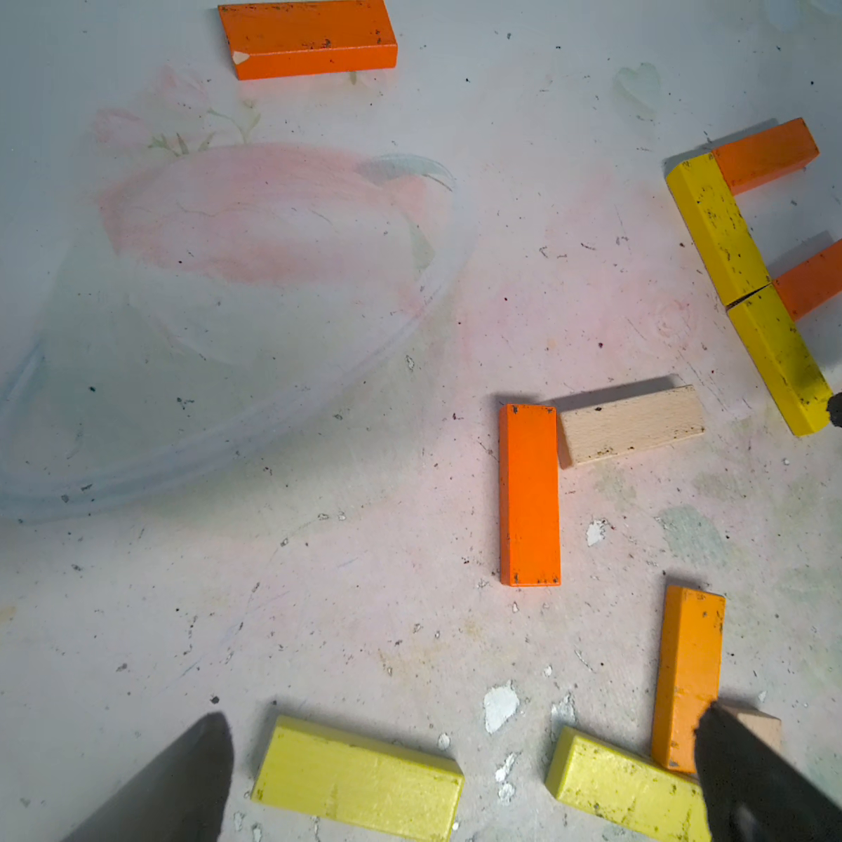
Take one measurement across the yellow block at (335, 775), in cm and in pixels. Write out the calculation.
True size: about 8.8 cm
Opposite edges: (264, 757), (457, 806)
Size in the image = sqrt((457 - 264)^2 + (806 - 757)^2) = 199 px
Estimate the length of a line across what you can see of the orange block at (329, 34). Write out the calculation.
True size: about 8.5 cm
Opposite edges: (229, 42), (392, 29)
Size in the image = sqrt((392 - 229)^2 + (42 - 29)^2) = 164 px
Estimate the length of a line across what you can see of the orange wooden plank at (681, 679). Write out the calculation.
True size: about 3.2 cm
Opposite edges: (658, 677), (719, 683)
Size in the image = sqrt((719 - 658)^2 + (683 - 677)^2) = 61 px
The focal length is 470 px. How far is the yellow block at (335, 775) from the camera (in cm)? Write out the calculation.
Distance from the camera = focal length * true size / size in the image = 470 * 8.8 / 199 = 20.8 cm
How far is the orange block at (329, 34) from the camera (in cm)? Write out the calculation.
Distance from the camera = focal length * true size / size in the image = 470 * 8.5 / 164 = 24.4 cm
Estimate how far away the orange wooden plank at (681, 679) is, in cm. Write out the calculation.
Distance from the camera = focal length * true size / size in the image = 470 * 3.2 / 61 = 24.7 cm
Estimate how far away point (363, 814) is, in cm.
20.7
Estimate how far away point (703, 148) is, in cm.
32.1
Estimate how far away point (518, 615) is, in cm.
24.7
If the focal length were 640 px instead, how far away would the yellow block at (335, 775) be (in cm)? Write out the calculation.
Distance from the camera = focal length * true size / size in the image = 640 * 8.8 / 199 = 28.3 cm
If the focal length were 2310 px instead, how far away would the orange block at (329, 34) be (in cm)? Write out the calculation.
Distance from the camera = focal length * true size / size in the image = 2310 * 8.5 / 164 = 119.7 cm
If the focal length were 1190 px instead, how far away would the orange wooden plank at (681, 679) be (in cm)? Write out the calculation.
Distance from the camera = focal length * true size / size in the image = 1190 * 3.2 / 61 = 62.4 cm
